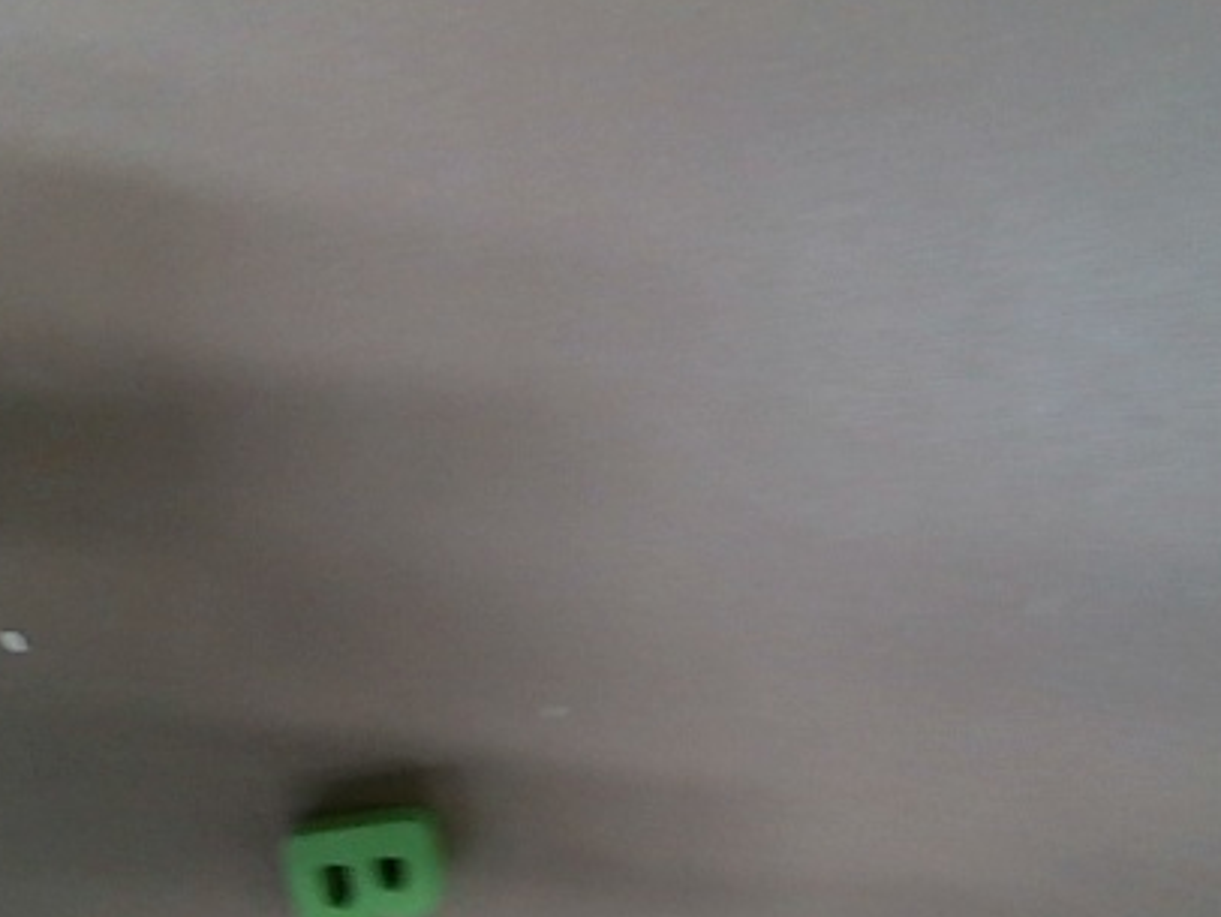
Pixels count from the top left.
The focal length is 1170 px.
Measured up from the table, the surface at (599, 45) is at 0 mm.
